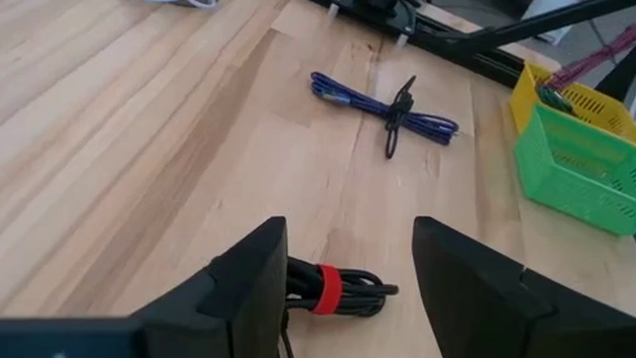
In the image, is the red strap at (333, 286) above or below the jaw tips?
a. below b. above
a. below
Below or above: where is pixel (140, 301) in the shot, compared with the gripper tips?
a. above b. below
b. below
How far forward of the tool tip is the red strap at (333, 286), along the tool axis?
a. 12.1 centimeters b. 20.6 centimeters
a. 12.1 centimeters
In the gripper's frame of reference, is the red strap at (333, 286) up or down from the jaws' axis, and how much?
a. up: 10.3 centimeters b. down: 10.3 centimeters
b. down: 10.3 centimeters
